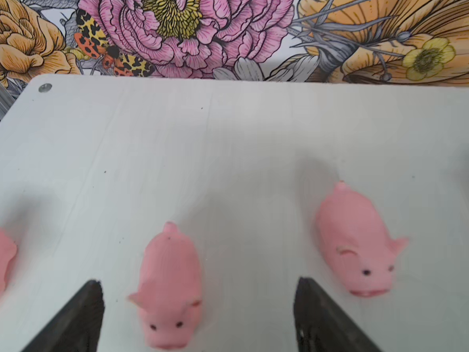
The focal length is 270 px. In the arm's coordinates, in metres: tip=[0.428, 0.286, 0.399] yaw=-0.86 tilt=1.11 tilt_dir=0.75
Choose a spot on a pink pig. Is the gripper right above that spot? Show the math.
Pink pig: pixel (170, 285)
Going straight down, the gripper lands at: (201, 307)
Gap right in the picture: about -0.013 m
Gap up in the picture: about 0.008 m
Picture right, in the arm's axes = (cos(yaw), sin(yaw)) = (cos(-0.86), sin(-0.86)) = (0.652, -0.758)
Picture up, in the arm's axes = (-sin(yaw), cos(yaw)) = (0.758, 0.652)
Move = gap right * picture right + gap up * picture up = -0.013 * (0.652, -0.758) + 0.008 * (0.758, 0.652) = (-0.002, 0.015) m
Target = tip + move = (0.428, 0.286) + (-0.002, 0.015) = (0.426, 0.301) m
Distance to move = sqrt((-0.002)^2 + 0.015^2) = 0.015 m
Lined up (within 0.02 m)? 0.015 < 0.02, so yes
